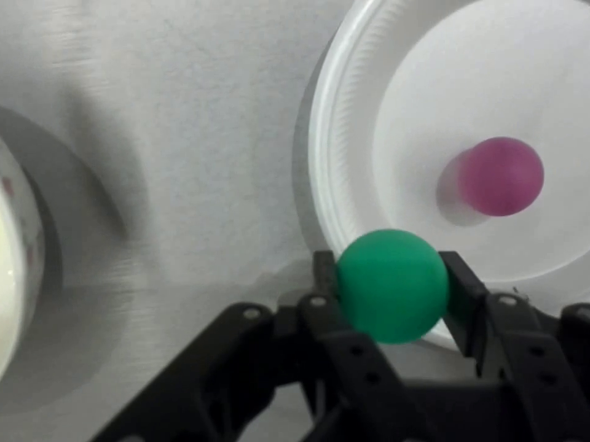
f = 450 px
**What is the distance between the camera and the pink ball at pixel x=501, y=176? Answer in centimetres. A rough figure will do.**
Approximately 21 centimetres.

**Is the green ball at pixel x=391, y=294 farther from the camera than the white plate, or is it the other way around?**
The white plate is more distant.

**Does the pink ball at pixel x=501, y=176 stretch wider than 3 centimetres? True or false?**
true

